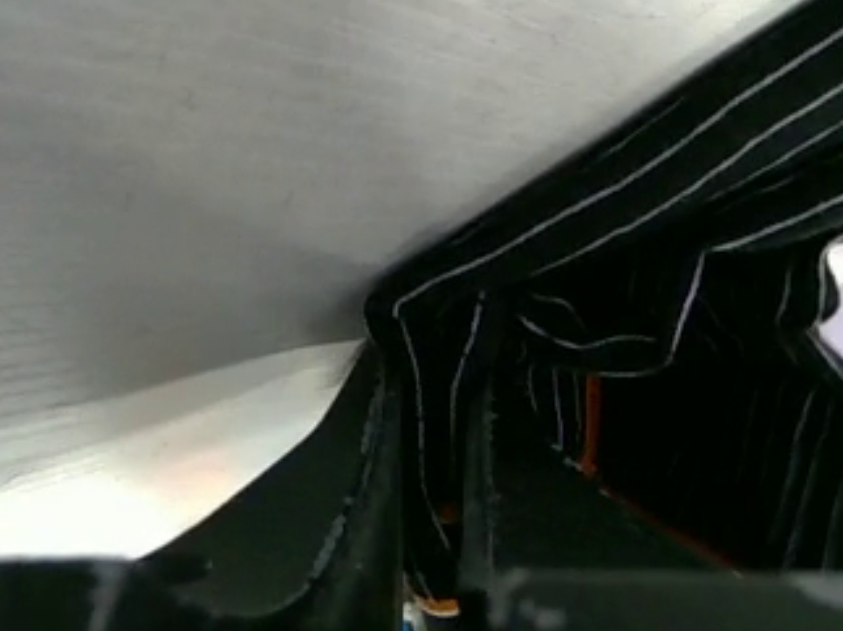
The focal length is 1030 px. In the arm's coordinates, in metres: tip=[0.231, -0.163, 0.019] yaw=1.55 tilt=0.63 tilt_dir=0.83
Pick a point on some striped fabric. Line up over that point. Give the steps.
Striped fabric: pixel (634, 305)
Going straight down, the gripper lands at: (419, 301)
Offset right in the image ≈ 0.025 m
Offset up in the image ≈ 0.010 m
Image right, in the arm's axes = (cos(yaw), sin(yaw)) = (cos(1.55), sin(1.55)) = (0.021, 1.000)
Image up, in the arm's axes = (-sin(yaw), cos(yaw)) = (-1.000, 0.021)
Move = offset right · image right + offset up · image up = 0.025 · (0.021, 1.000) + 0.010 · (-1.000, 0.021) = (-0.009, 0.025) m
Target = tip + move = (0.231, -0.163) + (-0.009, 0.025) = (0.222, -0.138) m
Length of the move = √((-0.009)² + 0.025²) = 0.027 m
Lined up to begin with (within 0.02 m)? 0.027 ≥ 0.02, so no
